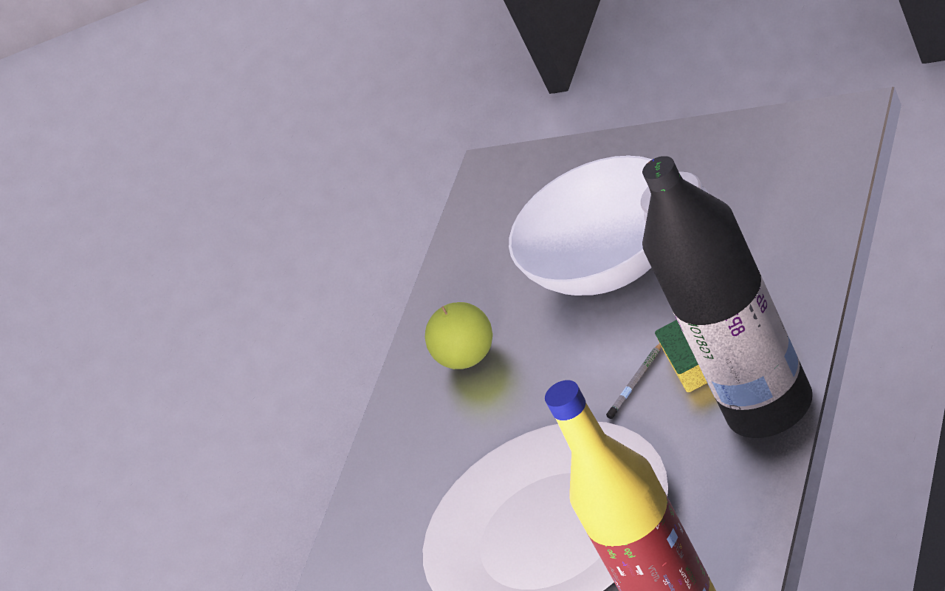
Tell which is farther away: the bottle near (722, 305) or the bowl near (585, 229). The bowl
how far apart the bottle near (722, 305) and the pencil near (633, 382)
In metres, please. 0.25 meters
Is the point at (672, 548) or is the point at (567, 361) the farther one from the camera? The point at (567, 361)
